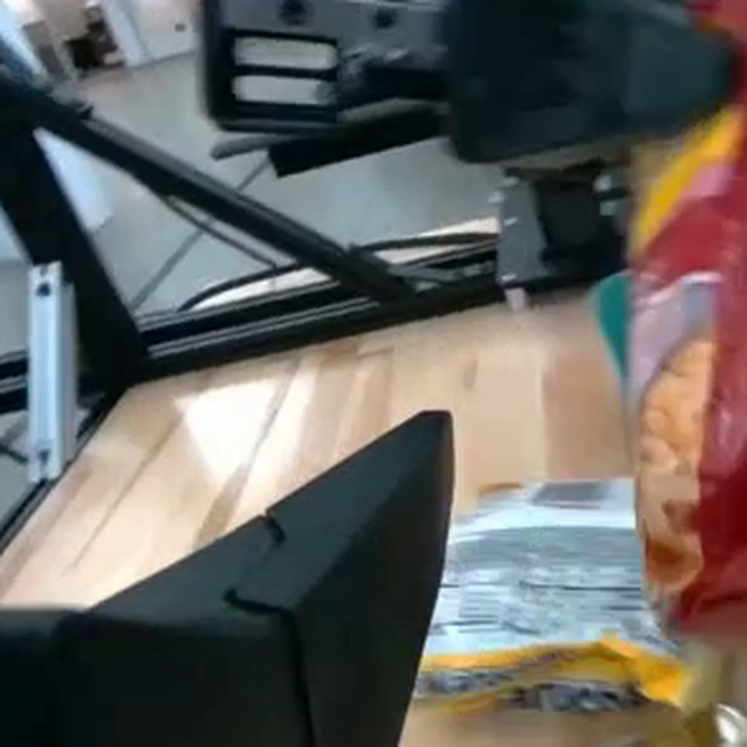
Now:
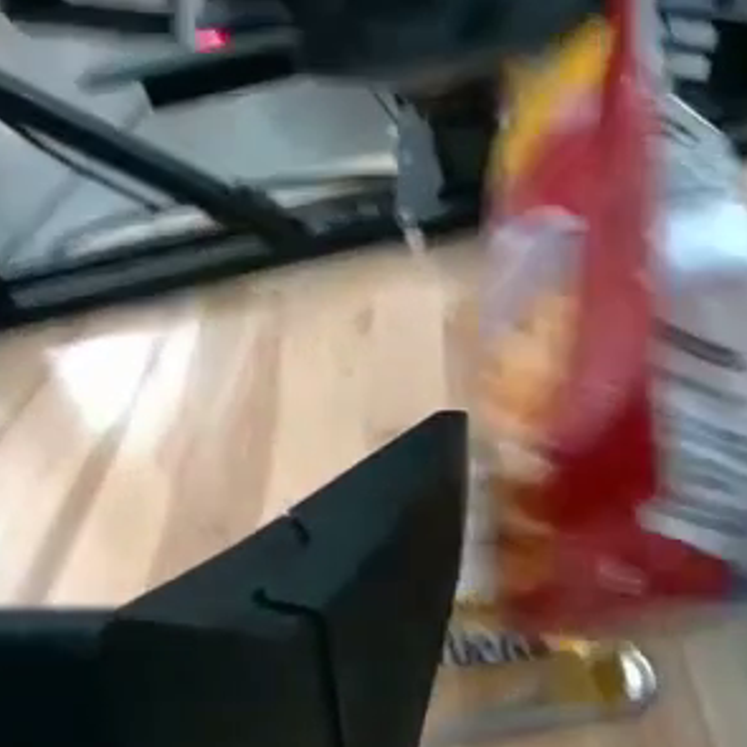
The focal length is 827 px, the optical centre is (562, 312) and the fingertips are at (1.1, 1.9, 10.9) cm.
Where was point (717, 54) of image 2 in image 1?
out of view
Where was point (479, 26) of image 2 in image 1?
[614, 113]
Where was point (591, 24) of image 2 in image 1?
[723, 110]
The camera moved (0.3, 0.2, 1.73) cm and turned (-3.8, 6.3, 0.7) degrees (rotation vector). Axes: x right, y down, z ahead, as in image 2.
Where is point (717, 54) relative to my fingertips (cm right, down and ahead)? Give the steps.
In image 1: out of view, so can't triangulate
Estimated depth: about 22.5 cm
Right of the camera = (x - centre x) * depth / focal length = (717 - 562) * 22.5 / 827 = 4.2 cm
Down from the camera = (y - centre y) * depth / focal length = (54 - 312) * 22.5 / 827 = -7.0 cm
From the fingertips = (right, down, depth) - fingertips = (4.2, -7.0, 22.5) - (1.1, 1.9, 10.9) = (3.1, -8.9, 11.6) cm
Is that point where the fingertips would close? no
